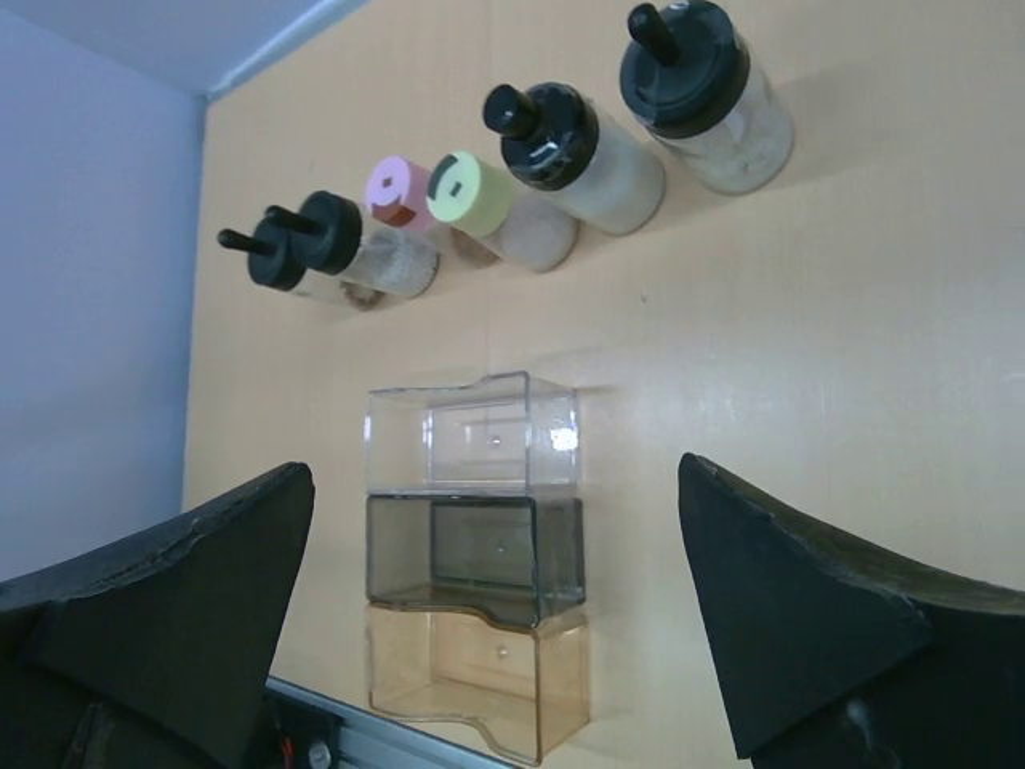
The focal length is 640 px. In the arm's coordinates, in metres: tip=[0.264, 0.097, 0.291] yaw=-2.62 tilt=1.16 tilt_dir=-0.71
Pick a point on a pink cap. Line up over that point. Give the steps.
Pink cap: at (396, 185)
Where the gripper would land: (793, 481)
Error right in the image: about -0.209 m
Error up in the image: about 0.203 m
Image right, in the arm's axes = (cos(yaw), sin(yaw)) = (cos(-2.62), sin(-2.62)) = (-0.867, -0.498)
Image up, in the arm's axes = (-sin(yaw), cos(yaw)) = (0.498, -0.867)
Move = error right * image right + error up * image up = -0.209 * (-0.867, -0.498) + 0.203 * (0.498, -0.867) = (0.282, -0.072) m
Goal = tip + move = (0.264, 0.097) + (0.282, -0.072) = (0.546, 0.025) m
Length of the move = sqrt(0.282^2 + (-0.072)^2) = 0.291 m
Lined up to begin with (within 0.02 m)? 0.291 >= 0.02, so no
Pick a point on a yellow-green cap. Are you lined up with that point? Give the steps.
Yellow-green cap: at (471, 193)
Where the gripper would land: (793, 481)
Error right in the image: about -0.142 m
Error up in the image: about 0.176 m
Image right, in the arm's axes = (cos(yaw), sin(yaw)) = (cos(-2.62), sin(-2.62)) = (-0.867, -0.498)
Image up, in the arm's axes = (-sin(yaw), cos(yaw)) = (0.498, -0.867)
Move = error right * image right + error up * image up = -0.142 * (-0.867, -0.498) + 0.176 * (0.498, -0.867) = (0.211, -0.082) m
Goal = tip + move = (0.264, 0.097) + (0.211, -0.082) = (0.475, 0.015) m
Length of the move = sqrt(0.211^2 + (-0.082)^2) = 0.226 m
Lined up (within 0.02 m)? 0.226 >= 0.02, so no
